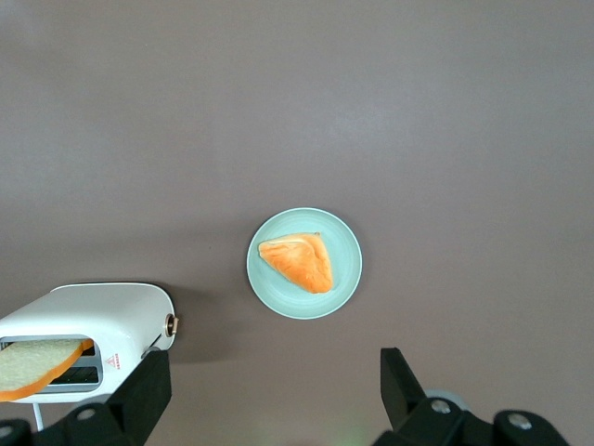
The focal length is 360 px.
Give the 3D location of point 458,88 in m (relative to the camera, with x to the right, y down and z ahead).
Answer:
(0.266, -0.229, 0.601)

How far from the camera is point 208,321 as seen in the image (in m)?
0.661

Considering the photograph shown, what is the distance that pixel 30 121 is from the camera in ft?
1.976

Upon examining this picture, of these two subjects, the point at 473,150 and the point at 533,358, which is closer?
the point at 473,150

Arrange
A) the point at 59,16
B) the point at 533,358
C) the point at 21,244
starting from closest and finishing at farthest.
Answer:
the point at 59,16 < the point at 21,244 < the point at 533,358

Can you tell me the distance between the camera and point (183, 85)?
0.596m

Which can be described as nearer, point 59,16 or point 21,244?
point 59,16

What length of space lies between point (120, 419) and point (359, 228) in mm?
558

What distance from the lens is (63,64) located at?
0.589 m

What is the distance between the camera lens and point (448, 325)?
0.666 meters

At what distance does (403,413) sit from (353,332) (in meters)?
0.580

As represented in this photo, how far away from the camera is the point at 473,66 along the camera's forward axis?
1.956ft

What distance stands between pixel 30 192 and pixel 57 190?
0.048 metres

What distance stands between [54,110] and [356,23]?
1.732 ft

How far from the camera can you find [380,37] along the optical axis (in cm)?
58.8

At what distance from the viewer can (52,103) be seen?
0.598m

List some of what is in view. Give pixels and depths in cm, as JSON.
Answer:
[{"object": "toaster button", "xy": [171, 325], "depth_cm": 61.7}]

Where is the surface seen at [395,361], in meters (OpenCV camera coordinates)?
(0.033, 0.048, 0.125)
